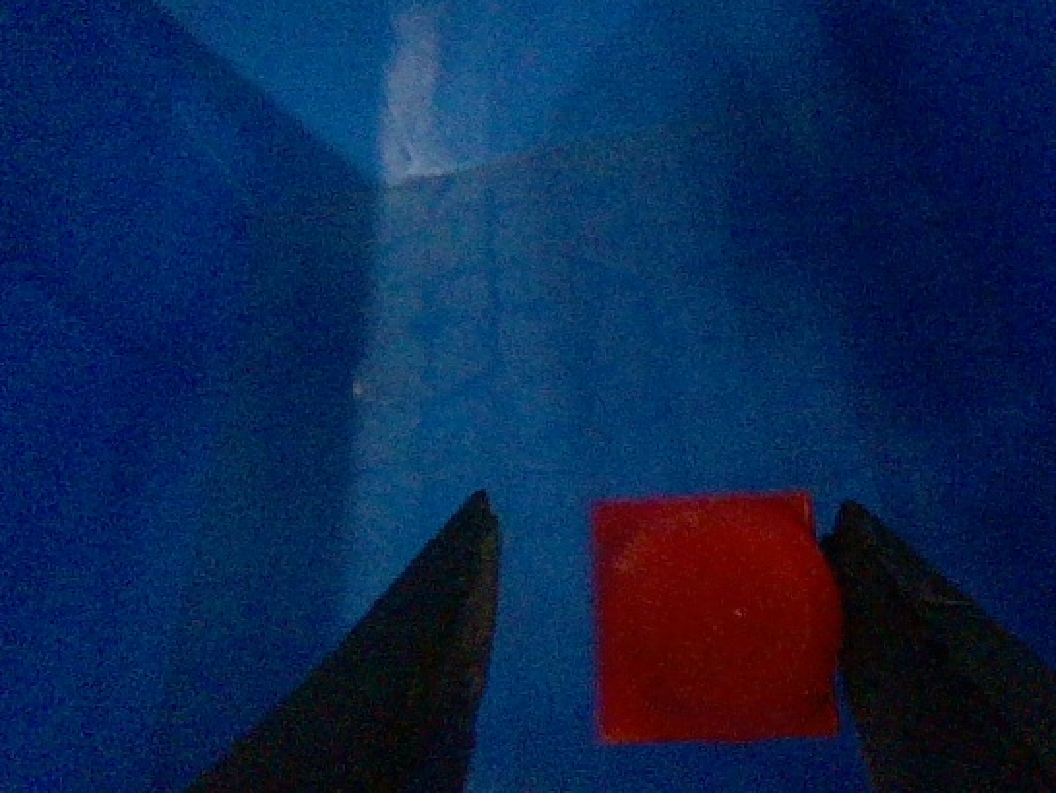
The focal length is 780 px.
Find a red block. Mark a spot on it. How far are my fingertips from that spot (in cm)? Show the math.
Where the fingertips would meet: pixel (659, 520), depth ≈ 10.1 cm
Red block: pixel (715, 615), depth ≈ 8.5 cm
Forward = object depth - fingertip depth = 8.5 - 10.1 = -1.6 cm
Right of the fingertips ≈ 0.5 cm
Down from the fingertips ≈ 0.7 cm
Straight-line distance = √(forward² + right² + down²) = √((-1.6)² + 0.5² + 0.7²) = 1.8 cm
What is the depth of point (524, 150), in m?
0.374
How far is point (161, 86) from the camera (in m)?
0.303
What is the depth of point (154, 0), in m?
0.296
